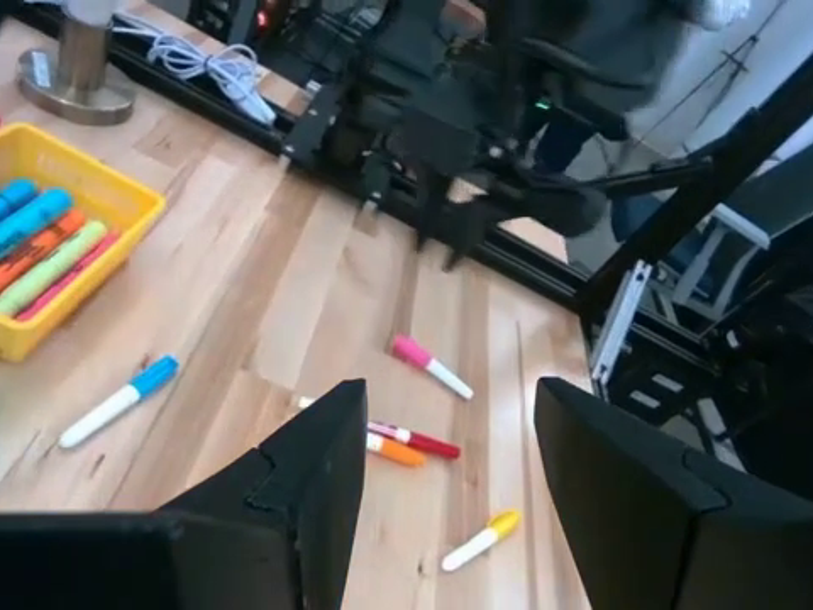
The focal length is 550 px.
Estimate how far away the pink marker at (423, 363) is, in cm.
50.3
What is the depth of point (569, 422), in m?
0.089
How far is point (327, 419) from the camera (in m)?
0.084
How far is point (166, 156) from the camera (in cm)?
52.2
